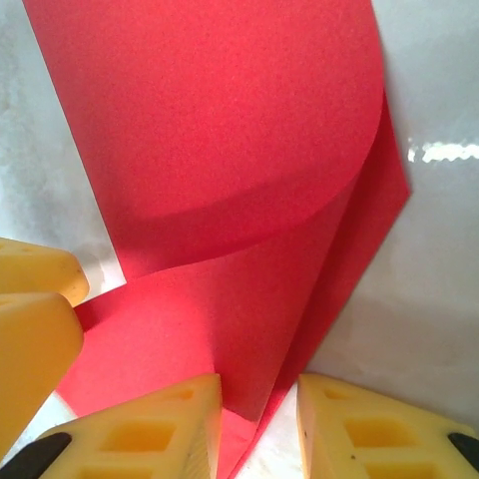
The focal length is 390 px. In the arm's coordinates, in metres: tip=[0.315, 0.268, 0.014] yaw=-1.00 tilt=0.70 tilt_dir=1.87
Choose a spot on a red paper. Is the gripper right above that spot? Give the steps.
Red paper: pixel (224, 119)
Going straight down, the gripper lands at: (271, 384)
Error right in the picture ≈ -0.012 m
Error up in the picture ≈ 0.062 m
Picture right, in the arm's axes = (cos(yaw), sin(yaw)) = (cos(-1.00), sin(-1.00)) = (0.540, -0.841)
Picture up, in the arm's axes = (-sin(yaw), cos(yaw)) = (0.841, 0.540)
Move = error right · picture right + error up · picture up = -0.012 · (0.540, -0.841) + 0.062 · (0.841, 0.540) = (0.046, 0.044) m
New position = tip + move = (0.315, 0.268) + (0.046, 0.044) = (0.361, 0.312) m
Length of the move = √(0.046² + 0.044²) = 0.064 m
Lined up (within 0.02 m)? 0.064 ≥ 0.02, so no
